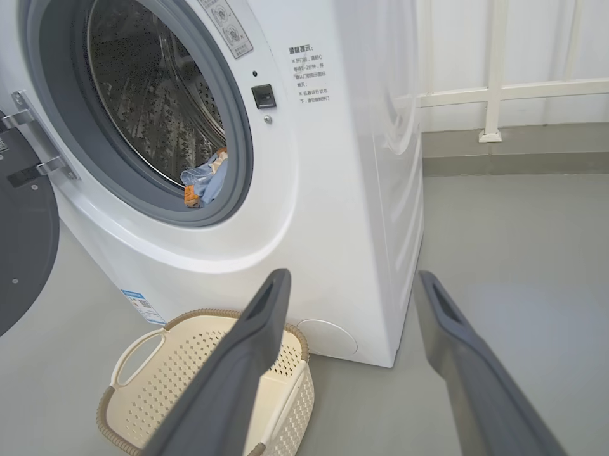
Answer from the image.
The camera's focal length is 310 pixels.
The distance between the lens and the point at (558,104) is 81.4 centimetres.
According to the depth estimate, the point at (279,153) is 33.6 centimetres from the camera.
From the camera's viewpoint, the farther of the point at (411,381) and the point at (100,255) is the point at (100,255).
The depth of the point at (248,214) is 41.4 centimetres.
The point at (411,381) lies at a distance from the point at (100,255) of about 59.6 centimetres.
